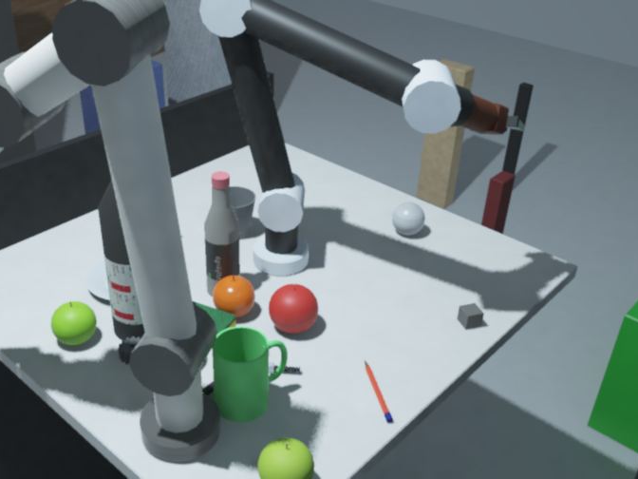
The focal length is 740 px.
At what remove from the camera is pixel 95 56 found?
709 mm

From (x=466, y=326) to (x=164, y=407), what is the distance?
54.3cm

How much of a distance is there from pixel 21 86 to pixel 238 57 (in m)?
0.441

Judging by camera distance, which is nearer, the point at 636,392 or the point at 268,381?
the point at 268,381

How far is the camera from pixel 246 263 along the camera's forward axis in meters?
1.399

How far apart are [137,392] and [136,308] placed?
5.29 inches

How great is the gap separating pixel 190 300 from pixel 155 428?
0.209m

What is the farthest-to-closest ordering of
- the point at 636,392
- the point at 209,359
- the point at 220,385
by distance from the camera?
the point at 636,392 > the point at 209,359 > the point at 220,385

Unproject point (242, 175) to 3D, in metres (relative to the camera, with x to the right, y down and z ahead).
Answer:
(-0.177, -0.148, 1.701)

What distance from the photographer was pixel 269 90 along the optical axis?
4.003 feet

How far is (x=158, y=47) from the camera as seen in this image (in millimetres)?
770

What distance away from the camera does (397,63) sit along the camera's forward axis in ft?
3.535

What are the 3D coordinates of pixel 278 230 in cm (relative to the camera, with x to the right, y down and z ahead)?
(-7.3, -1.6, 132.5)

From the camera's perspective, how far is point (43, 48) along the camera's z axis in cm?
76.5

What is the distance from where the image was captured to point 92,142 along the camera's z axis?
4.811 feet

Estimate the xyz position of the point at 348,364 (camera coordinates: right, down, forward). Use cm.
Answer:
(4.7, 19.8, 117.6)

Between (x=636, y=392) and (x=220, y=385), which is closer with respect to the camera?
(x=220, y=385)

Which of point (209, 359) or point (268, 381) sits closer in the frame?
point (268, 381)

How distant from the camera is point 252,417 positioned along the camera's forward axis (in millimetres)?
1061

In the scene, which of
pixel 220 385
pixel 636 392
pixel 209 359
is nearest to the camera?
pixel 220 385

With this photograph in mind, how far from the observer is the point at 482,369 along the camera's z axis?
2460 millimetres

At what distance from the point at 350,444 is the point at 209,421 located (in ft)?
0.657

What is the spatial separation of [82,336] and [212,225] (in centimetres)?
27.5
